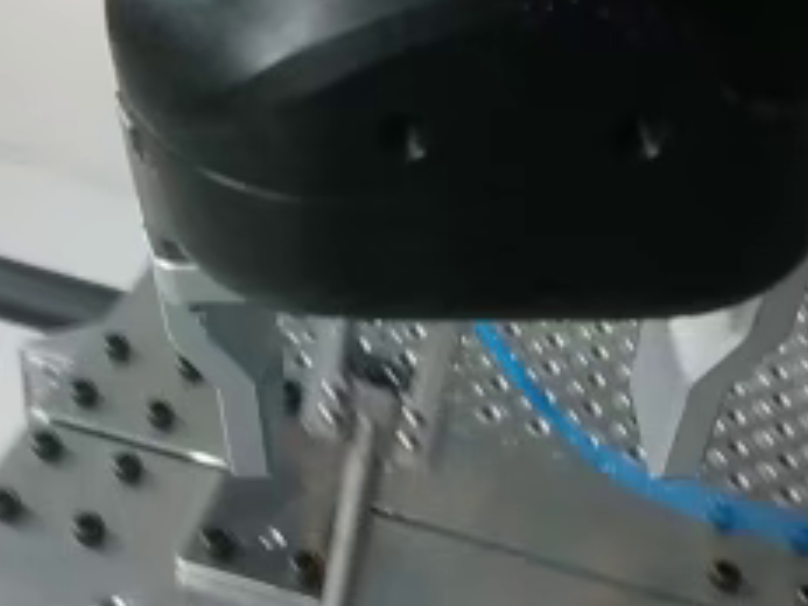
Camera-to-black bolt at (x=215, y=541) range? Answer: That's 35.4 cm.
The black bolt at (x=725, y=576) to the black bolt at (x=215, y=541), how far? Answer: About 18.2 cm, straight-line.
